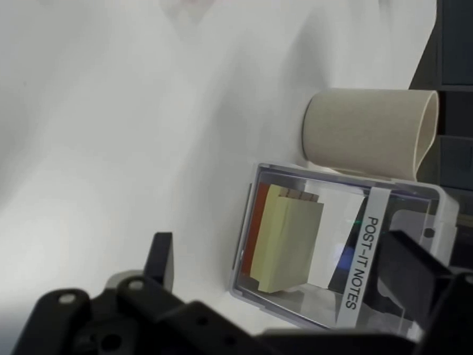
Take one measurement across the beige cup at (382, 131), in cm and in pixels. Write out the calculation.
True size: about 12.7 cm
Edges: (303, 122), (434, 137)
Apparent size = sqrt((434 - 303)^2 + (137 - 122)^2) = 132 px
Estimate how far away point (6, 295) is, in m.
0.17
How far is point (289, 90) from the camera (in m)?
0.34
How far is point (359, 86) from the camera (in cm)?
47.6
